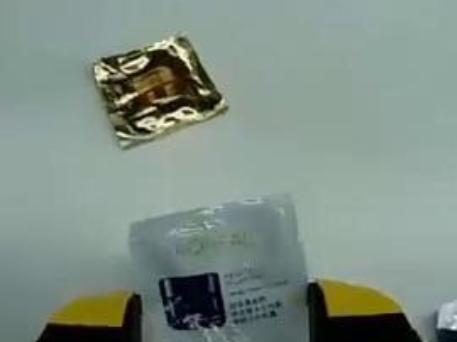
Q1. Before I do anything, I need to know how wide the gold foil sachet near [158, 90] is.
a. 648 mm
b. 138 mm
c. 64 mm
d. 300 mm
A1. c.

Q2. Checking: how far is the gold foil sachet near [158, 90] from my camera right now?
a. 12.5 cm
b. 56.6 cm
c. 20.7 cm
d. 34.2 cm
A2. c.

